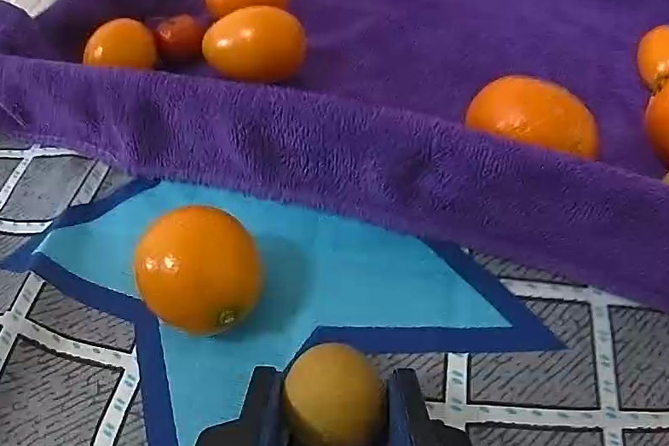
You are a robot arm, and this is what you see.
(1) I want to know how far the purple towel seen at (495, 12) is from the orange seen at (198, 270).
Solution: 20.6 cm
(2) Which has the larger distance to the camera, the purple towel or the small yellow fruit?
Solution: The purple towel
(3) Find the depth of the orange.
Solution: 12.3 cm
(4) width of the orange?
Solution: 3.2 cm
